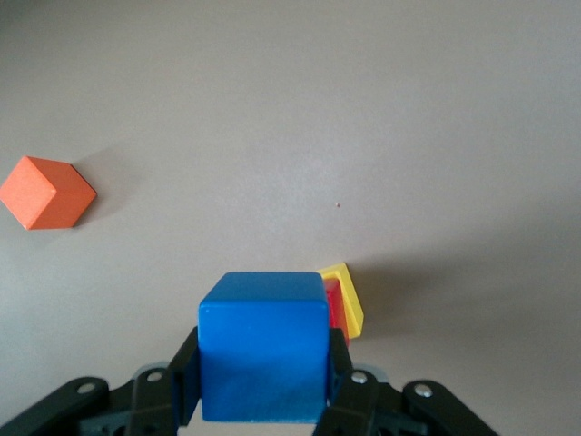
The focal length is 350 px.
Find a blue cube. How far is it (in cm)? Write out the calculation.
Location: (263, 345)
Opposite edges: (199, 347), (329, 347)
Size in pixels = 329 - 199 = 130 px
Physical size ≈ 5.1 cm
Distance = focal length · physical size / size in pixels = 350 · 5.1 / 130 = 13.7 cm
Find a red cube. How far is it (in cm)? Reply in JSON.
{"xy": [337, 307], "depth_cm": 23.1}
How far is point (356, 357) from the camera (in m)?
0.298
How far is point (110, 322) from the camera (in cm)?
35.8
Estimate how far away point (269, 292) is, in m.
0.150
